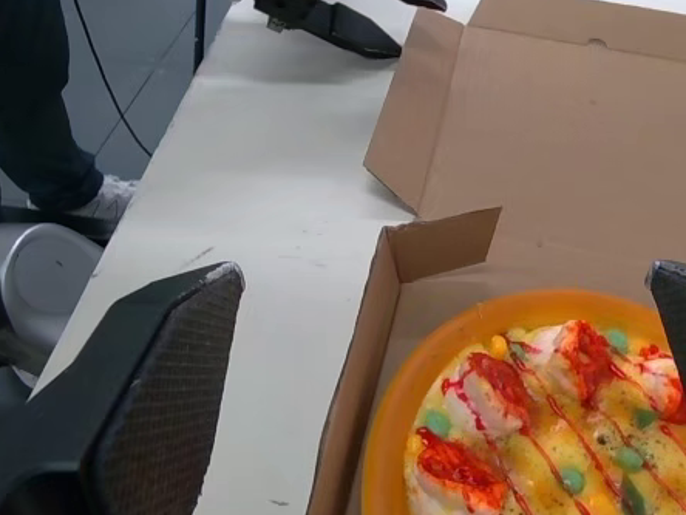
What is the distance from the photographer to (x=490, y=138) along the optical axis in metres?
0.328

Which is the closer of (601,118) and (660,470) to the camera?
(660,470)

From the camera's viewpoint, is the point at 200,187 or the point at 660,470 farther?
the point at 200,187

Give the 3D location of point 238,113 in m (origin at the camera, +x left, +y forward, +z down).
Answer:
(0.059, 0.345, -0.081)

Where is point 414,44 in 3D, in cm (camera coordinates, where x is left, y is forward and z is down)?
(-4.5, 36.9, -13.3)

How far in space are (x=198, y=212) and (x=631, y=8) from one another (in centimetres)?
32.7

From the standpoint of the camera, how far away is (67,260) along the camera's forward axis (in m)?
0.433

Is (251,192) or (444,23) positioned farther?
(444,23)

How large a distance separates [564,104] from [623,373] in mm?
180

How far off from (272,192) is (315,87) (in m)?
0.083

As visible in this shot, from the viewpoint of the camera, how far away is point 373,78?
36.2 centimetres

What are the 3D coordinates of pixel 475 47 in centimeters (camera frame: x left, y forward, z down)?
(-8.5, 37.6, -13.5)

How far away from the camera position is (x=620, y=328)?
244mm

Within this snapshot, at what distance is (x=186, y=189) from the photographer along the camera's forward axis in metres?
0.317

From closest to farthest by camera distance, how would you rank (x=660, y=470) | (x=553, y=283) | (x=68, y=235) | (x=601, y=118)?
(x=660, y=470), (x=553, y=283), (x=601, y=118), (x=68, y=235)

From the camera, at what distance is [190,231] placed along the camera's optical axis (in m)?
0.302

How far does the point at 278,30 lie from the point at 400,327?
219 mm

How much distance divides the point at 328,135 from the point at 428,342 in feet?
0.470

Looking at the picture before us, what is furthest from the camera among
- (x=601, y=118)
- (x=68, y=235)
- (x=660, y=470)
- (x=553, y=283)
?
(x=68, y=235)

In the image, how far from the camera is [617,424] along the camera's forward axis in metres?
0.221

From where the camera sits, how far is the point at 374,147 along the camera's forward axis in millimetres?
318

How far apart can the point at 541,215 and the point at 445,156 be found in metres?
0.061

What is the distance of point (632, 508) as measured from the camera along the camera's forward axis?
20.5 cm
